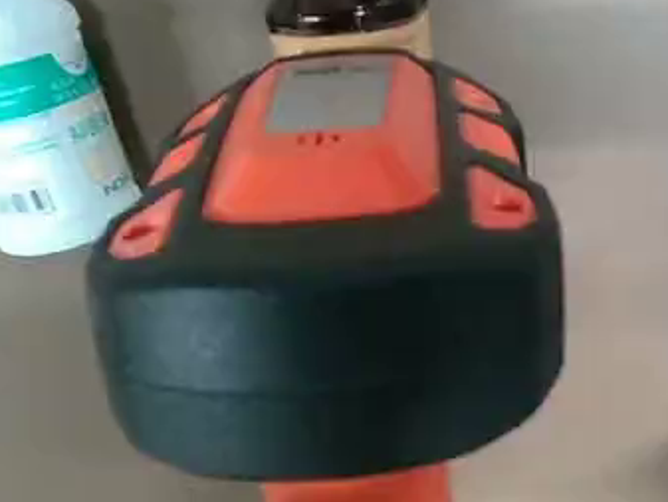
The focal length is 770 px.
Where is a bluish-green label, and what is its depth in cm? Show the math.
Position in the image: (20, 88)
Opposite edges: (8, 64), (19, 118)
Size in the image = √((19 - 8)² + (118 - 64)²) = 55 px
Real size ≈ 1.4 cm
Depth = focal length · real size / size in the image = 770 · 1.4 / 55 = 19.6 cm
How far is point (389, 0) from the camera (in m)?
0.195
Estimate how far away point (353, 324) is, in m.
0.077
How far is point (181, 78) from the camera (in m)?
0.241
